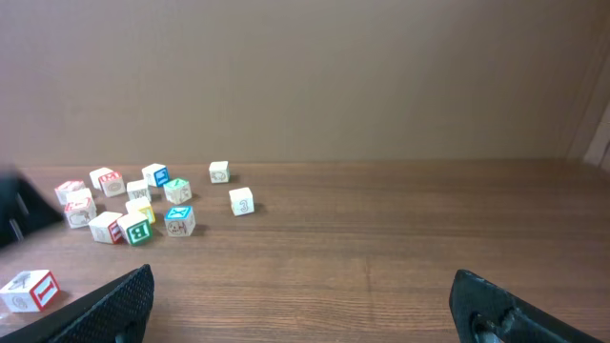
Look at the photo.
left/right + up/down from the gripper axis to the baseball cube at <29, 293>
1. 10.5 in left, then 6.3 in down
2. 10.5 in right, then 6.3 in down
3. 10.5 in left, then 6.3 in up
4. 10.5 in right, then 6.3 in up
1.
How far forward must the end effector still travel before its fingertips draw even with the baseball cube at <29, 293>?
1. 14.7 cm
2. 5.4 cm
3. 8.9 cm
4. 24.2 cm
1.
